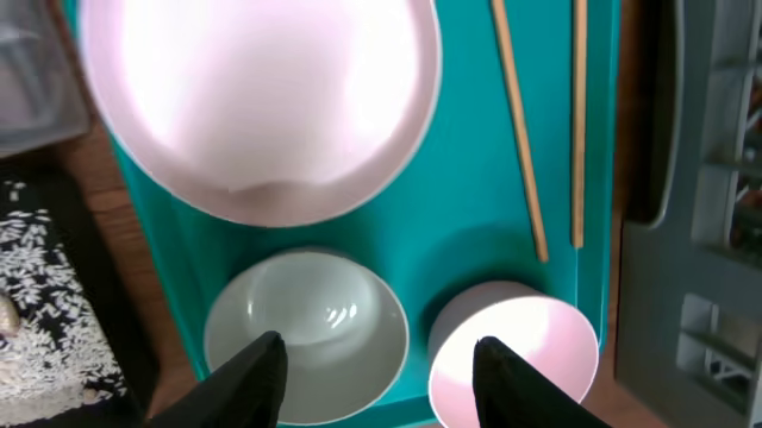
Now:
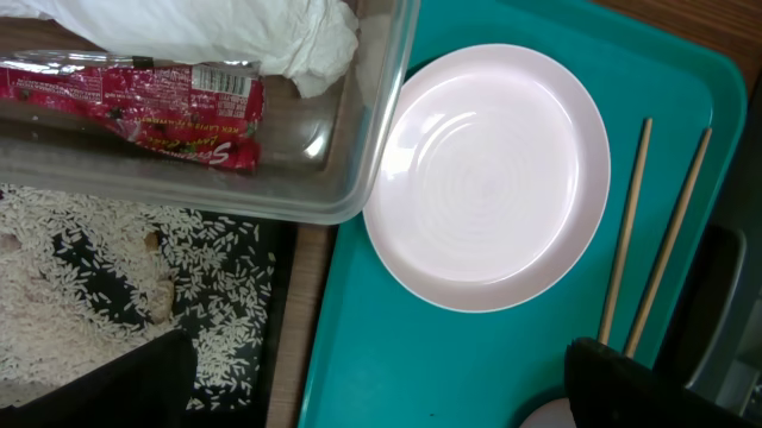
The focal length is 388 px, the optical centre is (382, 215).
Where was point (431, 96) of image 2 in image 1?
out of view
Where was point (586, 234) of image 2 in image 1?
[435, 76]
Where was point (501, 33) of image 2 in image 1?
out of view
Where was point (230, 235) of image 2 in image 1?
[34, 228]
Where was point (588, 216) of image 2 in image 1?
[430, 51]
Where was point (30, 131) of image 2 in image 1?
out of view
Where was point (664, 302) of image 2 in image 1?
[601, 124]
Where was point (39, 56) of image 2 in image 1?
out of view
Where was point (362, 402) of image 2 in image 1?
hidden
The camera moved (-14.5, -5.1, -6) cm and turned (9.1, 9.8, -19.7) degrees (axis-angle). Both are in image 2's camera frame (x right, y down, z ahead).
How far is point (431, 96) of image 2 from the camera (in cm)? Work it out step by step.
In image 1: out of view, so can't triangulate
Depth by eye ≈ 26.3 cm
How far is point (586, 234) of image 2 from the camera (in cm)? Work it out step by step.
In image 1: (435, 76)
Lens distortion: small
With the camera's turn undone = (435, 76) rotated by (-9.1, -9.8, 19.7) degrees = (400, 156)
Disparity in x = 400 - 586 = -186 px
Pixels from centre = 400 - 382 = 18 px
Depth = (focal length · move right - pixels from centre · move ahead) / disparity = (388 · (-14.5) - 18 · (-6)) / (-186) = (-5626 - (-108)) / (-186) = -5518 / (-186) = 29.7 cm
